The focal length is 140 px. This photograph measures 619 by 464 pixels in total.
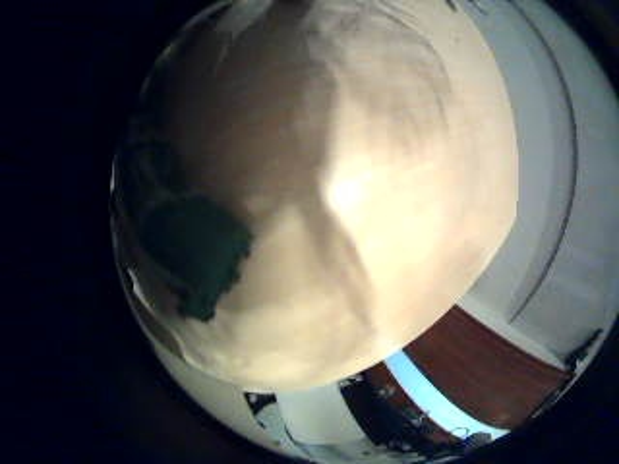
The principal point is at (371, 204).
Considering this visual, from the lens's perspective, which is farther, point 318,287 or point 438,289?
point 438,289

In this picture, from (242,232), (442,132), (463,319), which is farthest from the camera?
(463,319)

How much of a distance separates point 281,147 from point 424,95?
0.06 metres

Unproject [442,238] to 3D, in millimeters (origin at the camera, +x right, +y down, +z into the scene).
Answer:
(36, 18, 69)

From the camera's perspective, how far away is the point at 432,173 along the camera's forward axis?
0.06 m

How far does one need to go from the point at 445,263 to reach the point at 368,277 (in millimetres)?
52

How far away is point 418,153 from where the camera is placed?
0.173 ft

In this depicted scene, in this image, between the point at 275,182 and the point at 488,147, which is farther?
the point at 488,147

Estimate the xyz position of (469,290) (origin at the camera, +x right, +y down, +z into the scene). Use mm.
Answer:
(815, 724, 948)

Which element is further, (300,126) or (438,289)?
(438,289)

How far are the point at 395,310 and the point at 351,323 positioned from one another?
0.082ft

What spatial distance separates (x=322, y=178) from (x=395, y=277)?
0.169 ft

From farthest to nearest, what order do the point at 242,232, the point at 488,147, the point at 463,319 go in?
1. the point at 463,319
2. the point at 488,147
3. the point at 242,232

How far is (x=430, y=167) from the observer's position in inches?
2.22

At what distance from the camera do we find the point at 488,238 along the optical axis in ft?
0.34

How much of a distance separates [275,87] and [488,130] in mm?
118

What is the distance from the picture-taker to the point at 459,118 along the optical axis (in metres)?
0.06

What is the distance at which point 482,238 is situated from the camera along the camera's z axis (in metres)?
0.10

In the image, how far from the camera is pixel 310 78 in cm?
3.1

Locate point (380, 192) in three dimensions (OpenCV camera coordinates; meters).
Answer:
(0.003, -0.004, 0.049)

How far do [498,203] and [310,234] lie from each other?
0.462 ft

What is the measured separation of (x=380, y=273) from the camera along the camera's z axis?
56 mm

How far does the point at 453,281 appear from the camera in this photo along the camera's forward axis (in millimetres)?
89
